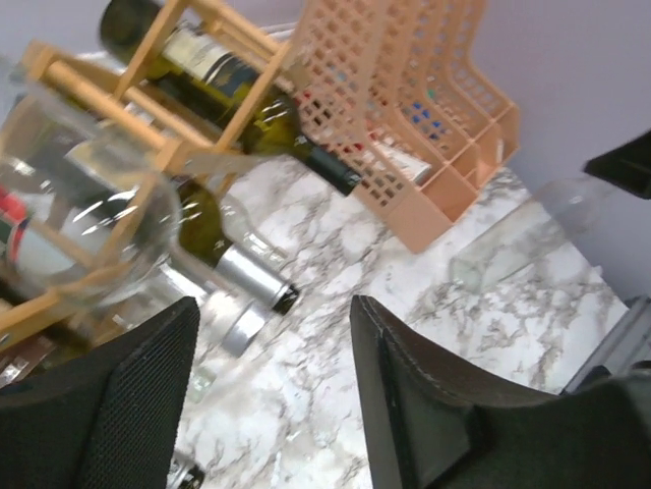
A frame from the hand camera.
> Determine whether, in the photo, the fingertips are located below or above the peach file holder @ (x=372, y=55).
Below
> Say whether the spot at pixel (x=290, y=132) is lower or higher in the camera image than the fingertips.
Higher
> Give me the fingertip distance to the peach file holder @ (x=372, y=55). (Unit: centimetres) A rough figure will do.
About 45 centimeters
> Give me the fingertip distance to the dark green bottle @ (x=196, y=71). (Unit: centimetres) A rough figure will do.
About 33 centimeters
